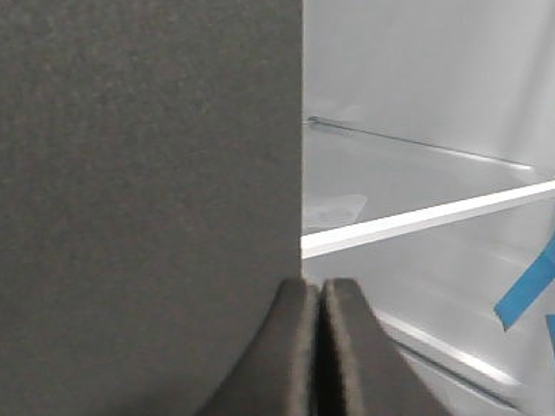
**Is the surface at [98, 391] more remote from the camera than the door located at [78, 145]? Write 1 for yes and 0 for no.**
1

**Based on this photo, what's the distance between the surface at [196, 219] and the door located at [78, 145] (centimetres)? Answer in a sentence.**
My estimate is 4.5 cm.

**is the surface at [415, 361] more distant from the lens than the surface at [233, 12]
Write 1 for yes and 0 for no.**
1

